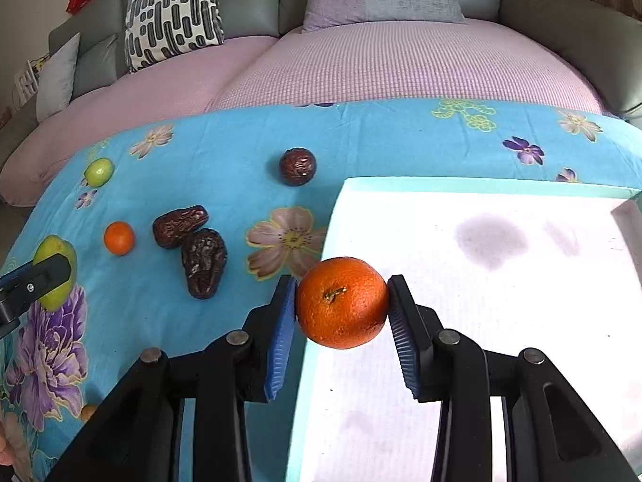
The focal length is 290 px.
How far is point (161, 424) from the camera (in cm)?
4.4
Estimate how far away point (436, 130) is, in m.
0.291
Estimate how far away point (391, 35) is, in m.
0.506
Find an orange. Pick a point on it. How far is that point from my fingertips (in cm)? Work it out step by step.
Where the fingertips would meet: at (341, 288), depth ≈ 12.9 cm
Orange: at (341, 302), depth ≈ 10.1 cm
Ahead = object depth - fingertip depth = 10.1 - 12.9 = -2.8 cm
Right of the fingertips ≈ 0.0 cm
Down from the fingertips ≈ -0.2 cm
Straight-line distance = √(ahead² + right² + down²) = √((-2.8)² + 0.0² + (-0.2)²) = 2.8 cm
